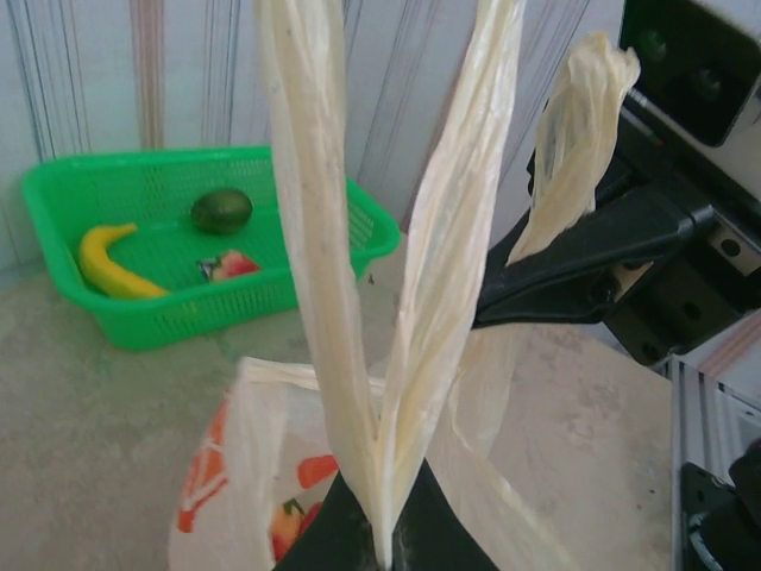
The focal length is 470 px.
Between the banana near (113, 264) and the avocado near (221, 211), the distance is 15.2 centimetres.
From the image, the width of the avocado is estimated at 7.8 centimetres.
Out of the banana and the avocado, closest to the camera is the banana.
